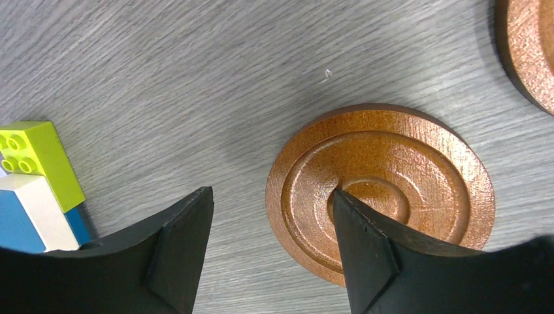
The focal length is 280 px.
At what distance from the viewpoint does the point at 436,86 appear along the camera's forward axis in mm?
120

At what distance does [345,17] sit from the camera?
119 mm

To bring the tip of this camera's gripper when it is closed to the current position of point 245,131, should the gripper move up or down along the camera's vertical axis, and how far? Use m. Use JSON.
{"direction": "up", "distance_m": 0.033}

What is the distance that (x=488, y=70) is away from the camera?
11.3 cm

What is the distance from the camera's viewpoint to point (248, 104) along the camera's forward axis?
0.148 m

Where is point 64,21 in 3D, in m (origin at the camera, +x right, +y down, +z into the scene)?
(-0.118, -0.076, 0.155)

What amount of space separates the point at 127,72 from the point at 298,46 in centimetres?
10.0

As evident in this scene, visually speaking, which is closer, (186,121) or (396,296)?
(396,296)

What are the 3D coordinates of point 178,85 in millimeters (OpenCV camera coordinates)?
(-54, -40, 154)

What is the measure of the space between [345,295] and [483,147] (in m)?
0.125

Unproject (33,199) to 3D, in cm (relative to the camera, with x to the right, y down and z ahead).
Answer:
(-15.9, 2.6, 18.3)

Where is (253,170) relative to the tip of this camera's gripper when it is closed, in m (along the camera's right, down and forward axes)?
(-0.011, -0.011, 0.015)

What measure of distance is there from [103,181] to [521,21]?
244mm

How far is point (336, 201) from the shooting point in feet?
0.442

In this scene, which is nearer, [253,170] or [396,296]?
[396,296]

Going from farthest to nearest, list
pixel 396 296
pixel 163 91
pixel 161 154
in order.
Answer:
1. pixel 161 154
2. pixel 163 91
3. pixel 396 296

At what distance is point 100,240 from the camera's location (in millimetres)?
77

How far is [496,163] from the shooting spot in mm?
127

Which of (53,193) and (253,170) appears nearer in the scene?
(253,170)

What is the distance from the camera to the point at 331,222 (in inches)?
6.02

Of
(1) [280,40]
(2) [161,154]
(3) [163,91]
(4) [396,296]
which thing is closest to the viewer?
(4) [396,296]

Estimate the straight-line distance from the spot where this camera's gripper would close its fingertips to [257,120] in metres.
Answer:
0.039

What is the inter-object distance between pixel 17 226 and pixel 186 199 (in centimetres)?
15.0

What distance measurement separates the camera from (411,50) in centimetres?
11.7

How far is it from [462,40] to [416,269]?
97 millimetres

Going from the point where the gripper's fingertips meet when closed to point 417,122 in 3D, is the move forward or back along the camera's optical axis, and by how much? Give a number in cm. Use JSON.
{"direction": "back", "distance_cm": 3.0}

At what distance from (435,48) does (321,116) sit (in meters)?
0.055
